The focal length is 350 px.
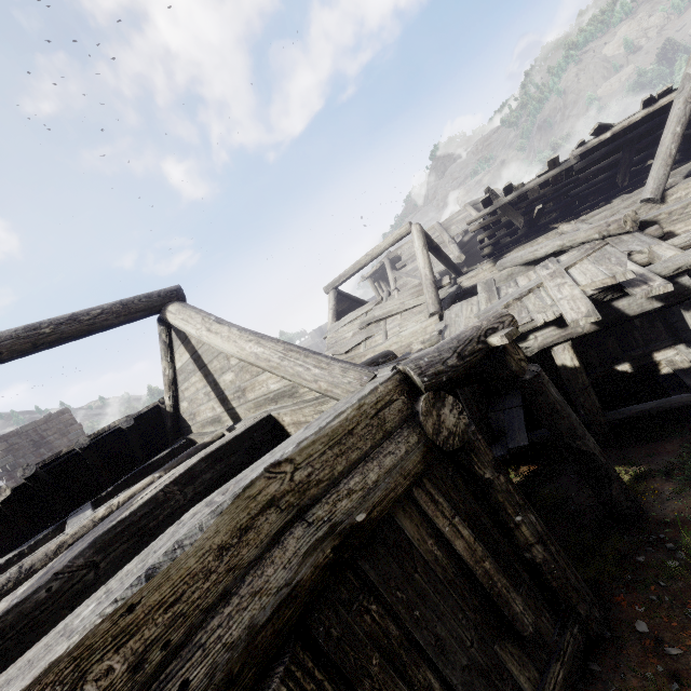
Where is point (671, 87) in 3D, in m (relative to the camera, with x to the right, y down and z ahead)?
(9.83, -7.78, 10.44)

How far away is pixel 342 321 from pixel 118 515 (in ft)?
35.1

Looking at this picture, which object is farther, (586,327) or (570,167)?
(570,167)

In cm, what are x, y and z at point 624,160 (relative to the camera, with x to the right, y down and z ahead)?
(1004, -666, 1243)

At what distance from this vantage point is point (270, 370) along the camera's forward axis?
4.22 meters

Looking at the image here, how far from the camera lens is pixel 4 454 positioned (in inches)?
751

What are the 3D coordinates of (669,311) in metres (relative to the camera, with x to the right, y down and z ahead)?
(7.59, -0.80, 8.09)

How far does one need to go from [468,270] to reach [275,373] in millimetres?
16122

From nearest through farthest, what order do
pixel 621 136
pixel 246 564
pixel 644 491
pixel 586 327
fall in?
pixel 246 564
pixel 644 491
pixel 586 327
pixel 621 136

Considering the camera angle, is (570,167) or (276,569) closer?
(276,569)

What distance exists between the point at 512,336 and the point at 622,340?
6.92 meters

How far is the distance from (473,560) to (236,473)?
2.78 meters

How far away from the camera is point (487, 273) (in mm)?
15406

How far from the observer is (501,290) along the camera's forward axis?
9.13 metres

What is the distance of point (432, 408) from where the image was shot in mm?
3082

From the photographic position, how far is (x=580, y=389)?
7312 millimetres

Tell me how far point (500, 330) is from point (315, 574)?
3375 millimetres

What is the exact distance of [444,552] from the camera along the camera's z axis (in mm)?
2852

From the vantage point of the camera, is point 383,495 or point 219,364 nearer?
point 383,495

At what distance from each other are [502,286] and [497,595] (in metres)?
7.98

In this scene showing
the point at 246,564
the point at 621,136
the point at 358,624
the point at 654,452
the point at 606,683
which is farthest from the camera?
the point at 621,136

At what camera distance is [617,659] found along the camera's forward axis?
329cm

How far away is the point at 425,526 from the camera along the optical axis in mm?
2830
